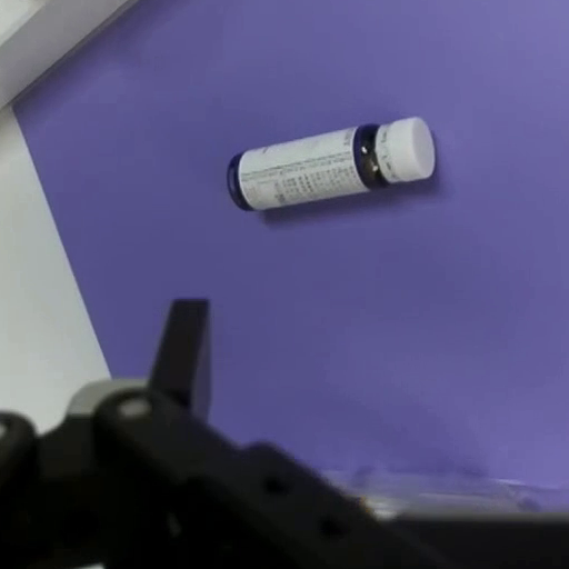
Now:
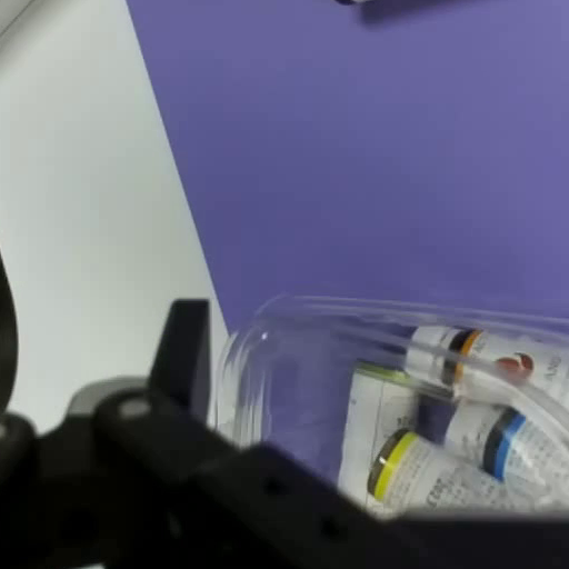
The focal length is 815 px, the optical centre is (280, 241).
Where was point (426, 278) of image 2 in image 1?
[330, 447]
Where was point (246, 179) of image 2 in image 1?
hidden
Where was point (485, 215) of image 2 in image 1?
[378, 396]
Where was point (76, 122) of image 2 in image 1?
out of view
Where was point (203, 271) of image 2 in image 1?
hidden
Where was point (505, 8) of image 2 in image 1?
[386, 224]
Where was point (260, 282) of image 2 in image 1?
hidden
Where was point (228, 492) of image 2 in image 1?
on the gripper
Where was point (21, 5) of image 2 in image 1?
out of view
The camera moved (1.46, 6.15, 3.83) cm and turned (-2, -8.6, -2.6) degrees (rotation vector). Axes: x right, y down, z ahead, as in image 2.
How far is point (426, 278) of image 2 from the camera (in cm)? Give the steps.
In image 1: (330, 447)
Lens distortion: small
With the camera's turn undone = (330, 447) rotated by (2, 8.6, 2.6) degrees = (445, 426)
Parallax in y = 426 − 278 = 148 px
Pixels from centre = 426 − 241 = 185 px
Depth = (focal length × move down − pixels from centre × move ahead) ÷ parallax = (815 × 6.15 − 185 × 3.83) ÷ 148 = (5012.25 − 708.55) ÷ 148 = 4303.7 ÷ 148 = 29.1 cm
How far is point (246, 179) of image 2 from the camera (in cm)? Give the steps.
In image 1: hidden, so can't triangulate
Depth by eye ≈ 34.2 cm
